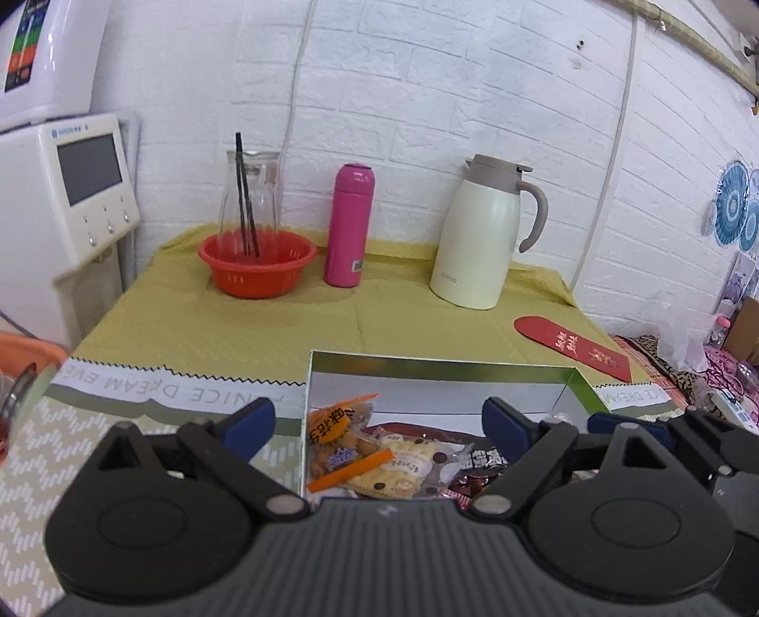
Where in 3D space is the cylindrical pink flask, relative to the camera? Use the camera axes x right, y down, z forward and give the answer in cm.
(-5.6, -20.2, 51.0)
Locate the cream jug in 3D relative to the camera. Output x, y, z in cm, where the axes are x right, y down, z forward.
(14.3, -12.3, 56.0)
